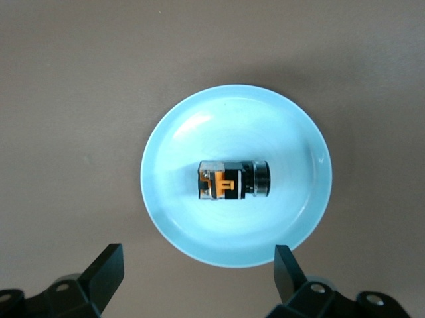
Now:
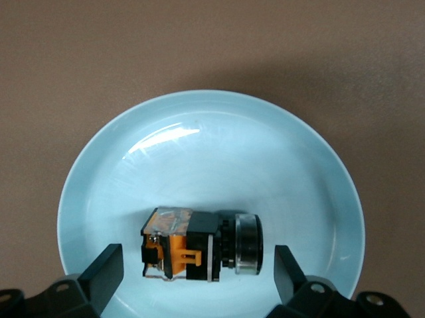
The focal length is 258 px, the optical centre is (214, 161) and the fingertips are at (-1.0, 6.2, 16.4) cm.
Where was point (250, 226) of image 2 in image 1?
[262, 167]
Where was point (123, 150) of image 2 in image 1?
[179, 125]
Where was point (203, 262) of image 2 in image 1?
[235, 187]
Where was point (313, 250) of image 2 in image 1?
[301, 184]
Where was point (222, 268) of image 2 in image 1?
[246, 193]
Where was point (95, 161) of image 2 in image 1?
[162, 133]
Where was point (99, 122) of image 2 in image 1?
[162, 107]
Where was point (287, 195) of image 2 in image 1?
[284, 150]
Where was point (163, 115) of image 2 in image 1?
[204, 102]
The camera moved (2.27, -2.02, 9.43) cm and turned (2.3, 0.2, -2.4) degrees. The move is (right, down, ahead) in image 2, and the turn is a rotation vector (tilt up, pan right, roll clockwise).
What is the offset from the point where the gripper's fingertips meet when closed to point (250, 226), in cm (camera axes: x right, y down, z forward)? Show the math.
Match in image 1: (262, 167)
Lens distortion: small
Without the rotation = (262, 167) rotated by (-2.3, -0.2, 2.4) degrees = (261, 179)
Shift in y = 179 - 226 = -47 px
Pixels from centre = 179 - 161 = 18 px
Depth = (focal length * move down - pixels from centre * move ahead) / shift = (258 * (-2.02) - 18 * 9.43) / (-47) = (-521.16 - 169.74) / (-47) = -690.9 / (-47) = 14.7 cm
Right of the camera = (x - centre x) * depth / focal length = (250 - 214) * 14.7 / 258 = 2.1 cm
Down from the camera = (y - centre y) * depth / focal length = (226 - 161) * 14.7 / 258 = 3.7 cm
Offset = (right, down, depth) - fingertips = (2.1, 3.7, 14.7) - (-1.0, 6.2, 16.4) = (3.1, -2.5, -1.7) cm
Between the fingers? no
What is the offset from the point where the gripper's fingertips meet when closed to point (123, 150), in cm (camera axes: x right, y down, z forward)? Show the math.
Match in image 1: (179, 125)
Lens distortion: small
Without the rotation = (179, 125) rotated by (-2.3, -0.2, 2.4) degrees = (180, 134)
Shift in x = 180 - 123 = 57 px
Pixels from centre = 180 - 214 = -34 px
Depth = (focal length * move right - pixels from centre * move ahead) / shift = (258 * 2.27 - (-34) * 9.43) / 57 = (585.66 - (-320.62)) / 57 = 906.28 / 57 = 15.9 cm
Right of the camera = (x - centre x) * depth / focal length = (123 - 214) * 15.9 / 258 = -5.6 cm
Down from the camera = (y - centre y) * depth / focal length = (150 - 161) * 15.9 / 258 = -0.7 cm
Offset = (right, down, depth) - fingertips = (-5.6, -0.7, 15.9) - (-1.0, 6.2, 16.4) = (-4.6, -6.9, -0.5) cm
Between the fingers? no
